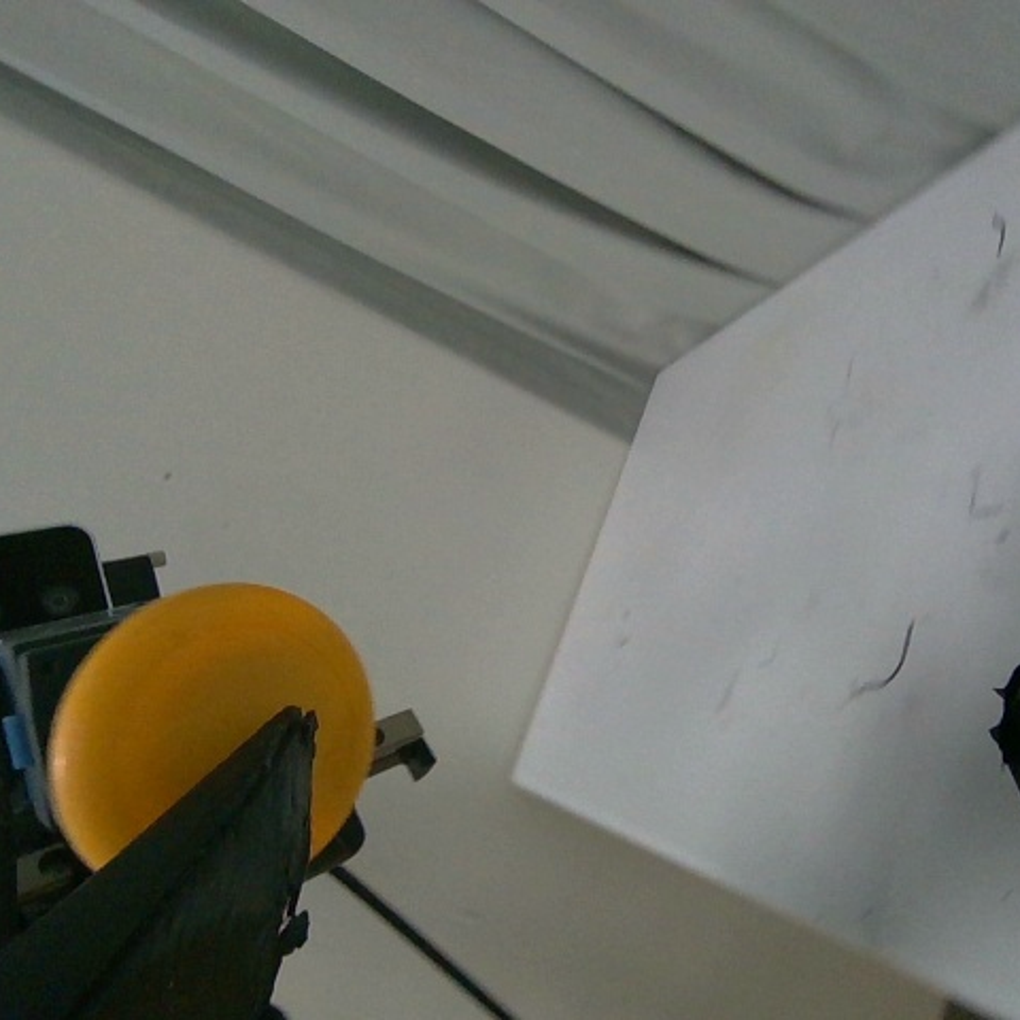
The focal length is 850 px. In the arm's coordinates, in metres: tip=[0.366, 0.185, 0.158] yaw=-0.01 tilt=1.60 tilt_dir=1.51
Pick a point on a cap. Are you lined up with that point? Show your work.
Cap: at (196, 712)
Going straight down, the gripper lands: right of the image
Error right in the image ≈ -0.029 m
Error up in the image ≈ 0.004 m
Image right, in the arm's axes = (cos(yaw), sin(yaw)) = (cos(-0.01), sin(-0.01)) = (1.000, -0.010)
Image up, in the arm's axes = (-sin(yaw), cos(yaw)) = (0.010, 1.000)
Move = error right · image right + error up · image up = -0.029 · (1.000, -0.010) + 0.004 · (0.010, 1.000) = (-0.029, 0.004) m
New position = tip + move = (0.366, 0.185) + (-0.029, 0.004) = (0.337, 0.189) m
Length of the move = √((-0.029)² + 0.004²) = 0.029 m
Lined up (within 0.02 m)? 0.029 ≥ 0.02, so no
